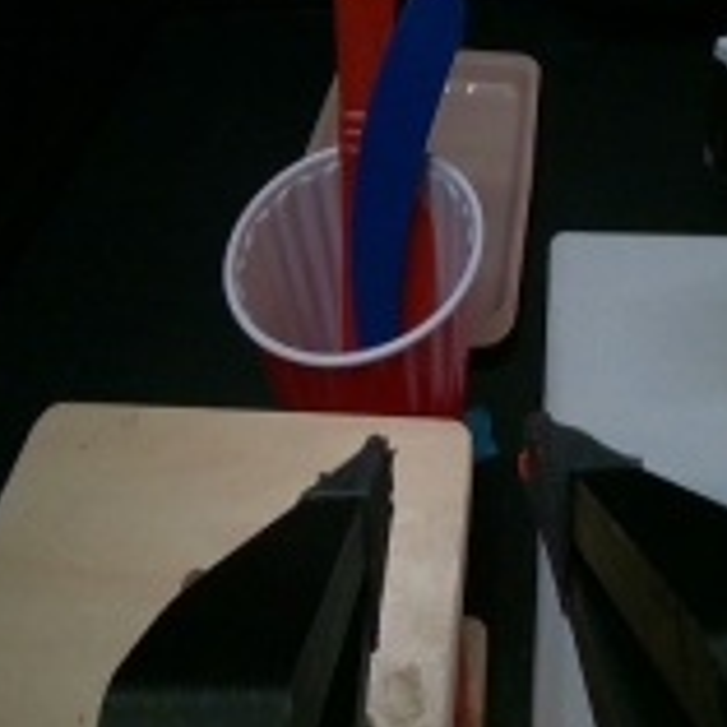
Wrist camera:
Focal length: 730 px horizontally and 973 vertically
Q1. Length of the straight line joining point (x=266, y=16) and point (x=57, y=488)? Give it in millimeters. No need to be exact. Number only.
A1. 431

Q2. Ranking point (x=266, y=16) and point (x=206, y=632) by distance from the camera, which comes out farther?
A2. point (x=266, y=16)

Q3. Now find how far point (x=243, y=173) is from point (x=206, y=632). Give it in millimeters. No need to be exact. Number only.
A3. 424

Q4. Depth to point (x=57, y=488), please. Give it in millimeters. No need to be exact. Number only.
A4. 234

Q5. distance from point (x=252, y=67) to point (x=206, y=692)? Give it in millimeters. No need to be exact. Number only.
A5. 520

